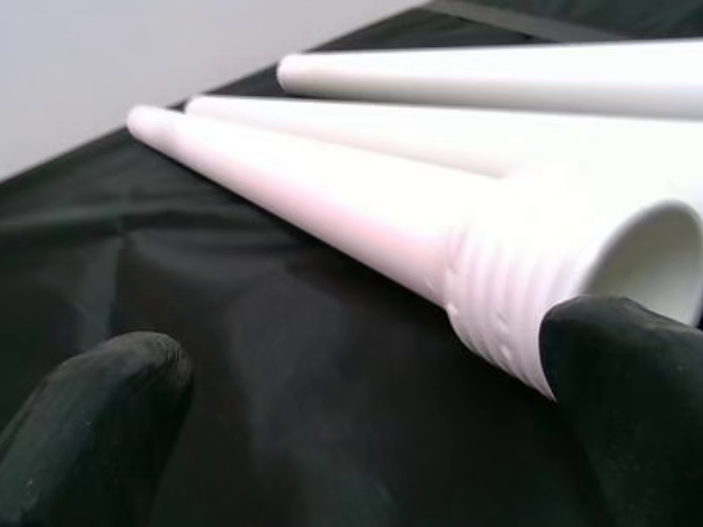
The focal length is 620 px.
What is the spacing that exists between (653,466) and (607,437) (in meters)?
0.011

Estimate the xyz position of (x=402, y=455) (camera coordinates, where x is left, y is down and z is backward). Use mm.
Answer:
(-14, 55, -177)

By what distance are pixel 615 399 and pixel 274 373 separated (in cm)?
15.7

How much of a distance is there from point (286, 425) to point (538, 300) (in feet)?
0.312

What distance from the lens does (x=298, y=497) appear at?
6.73 inches

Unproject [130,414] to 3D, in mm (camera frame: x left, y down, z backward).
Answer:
(27, 18, -73)

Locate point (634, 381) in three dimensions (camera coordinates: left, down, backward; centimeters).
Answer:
(-3.5, 1.5, -7.8)

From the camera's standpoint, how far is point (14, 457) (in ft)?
0.198

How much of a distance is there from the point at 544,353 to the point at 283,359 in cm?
14.0

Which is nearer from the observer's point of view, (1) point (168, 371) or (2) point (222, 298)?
(1) point (168, 371)

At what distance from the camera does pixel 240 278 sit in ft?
0.952

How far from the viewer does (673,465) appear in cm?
7.1

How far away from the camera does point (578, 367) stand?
0.092m

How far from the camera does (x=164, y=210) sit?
1.242 feet

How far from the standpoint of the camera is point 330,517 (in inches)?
6.44

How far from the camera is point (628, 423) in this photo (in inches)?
3.12

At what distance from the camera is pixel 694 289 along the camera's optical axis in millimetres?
153
